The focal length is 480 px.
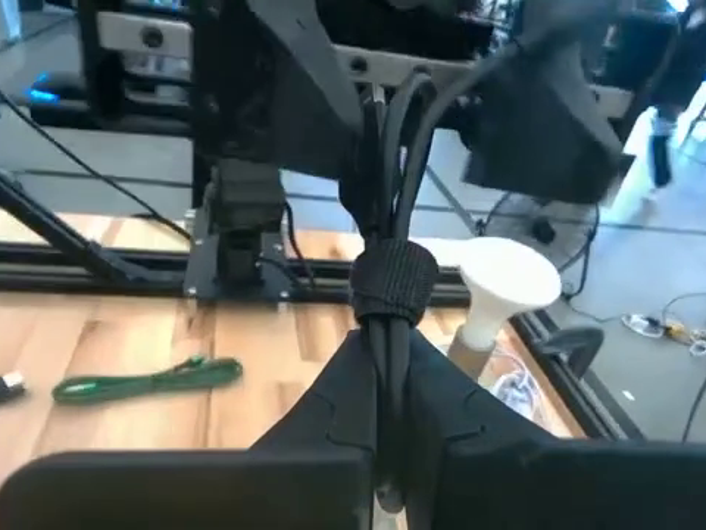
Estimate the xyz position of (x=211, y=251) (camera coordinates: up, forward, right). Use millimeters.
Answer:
(18, 609, -184)

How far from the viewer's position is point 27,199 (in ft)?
1.540

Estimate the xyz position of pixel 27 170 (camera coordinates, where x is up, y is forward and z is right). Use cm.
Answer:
(50.7, 246.2, -174.2)

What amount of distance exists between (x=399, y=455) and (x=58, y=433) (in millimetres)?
413

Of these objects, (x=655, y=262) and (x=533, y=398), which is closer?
(x=533, y=398)

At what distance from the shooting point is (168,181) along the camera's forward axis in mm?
2637

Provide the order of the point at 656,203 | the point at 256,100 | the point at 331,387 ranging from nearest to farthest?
the point at 331,387 < the point at 256,100 < the point at 656,203

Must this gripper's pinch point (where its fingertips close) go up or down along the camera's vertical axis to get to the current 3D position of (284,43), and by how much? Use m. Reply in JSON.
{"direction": "up", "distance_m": 0.068}

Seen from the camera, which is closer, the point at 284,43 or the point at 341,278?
the point at 284,43

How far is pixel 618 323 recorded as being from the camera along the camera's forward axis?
2.325m

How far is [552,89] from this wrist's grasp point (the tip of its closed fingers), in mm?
72

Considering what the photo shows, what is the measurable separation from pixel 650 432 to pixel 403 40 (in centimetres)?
203.4

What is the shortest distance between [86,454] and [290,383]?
46.8 centimetres

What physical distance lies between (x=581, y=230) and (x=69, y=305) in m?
2.360

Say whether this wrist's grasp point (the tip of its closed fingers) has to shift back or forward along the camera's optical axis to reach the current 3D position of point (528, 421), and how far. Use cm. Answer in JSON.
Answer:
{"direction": "back", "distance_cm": 4.2}

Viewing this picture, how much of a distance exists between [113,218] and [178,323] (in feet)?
0.801

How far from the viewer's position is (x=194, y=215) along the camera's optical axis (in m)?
0.680

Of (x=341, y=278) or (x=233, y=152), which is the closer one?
(x=233, y=152)

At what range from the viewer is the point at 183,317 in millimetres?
537

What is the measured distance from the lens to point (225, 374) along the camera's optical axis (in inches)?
18.66

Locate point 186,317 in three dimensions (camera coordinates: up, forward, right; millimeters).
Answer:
(-60, 538, -192)

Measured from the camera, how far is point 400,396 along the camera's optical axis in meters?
0.084

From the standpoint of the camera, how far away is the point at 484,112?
0.477 ft

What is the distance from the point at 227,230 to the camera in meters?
0.539

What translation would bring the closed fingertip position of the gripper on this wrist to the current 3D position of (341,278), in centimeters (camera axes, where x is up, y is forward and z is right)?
(0.0, 52.9, -2.2)

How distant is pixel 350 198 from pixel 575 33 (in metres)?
0.079

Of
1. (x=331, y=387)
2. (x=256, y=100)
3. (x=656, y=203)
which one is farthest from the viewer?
(x=656, y=203)
